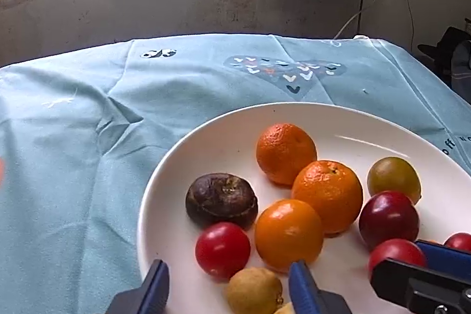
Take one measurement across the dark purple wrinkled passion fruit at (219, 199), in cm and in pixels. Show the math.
Real size ~ 4.2 cm
Endpoints: (185, 199), (256, 201)
Size in pixels = sqrt((256 - 185)**2 + (201 - 199)**2) = 71 px
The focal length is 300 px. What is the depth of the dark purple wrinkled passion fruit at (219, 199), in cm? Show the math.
Distance = focal length * real size / size in pixels = 300 * 4.2 / 71 = 17.7 cm
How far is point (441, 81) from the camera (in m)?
0.390
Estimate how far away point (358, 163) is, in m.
0.232
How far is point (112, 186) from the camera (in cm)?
20.9
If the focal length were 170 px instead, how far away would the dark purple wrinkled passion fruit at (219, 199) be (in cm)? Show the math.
Distance = focal length * real size / size in pixels = 170 * 4.2 / 71 = 10.1 cm
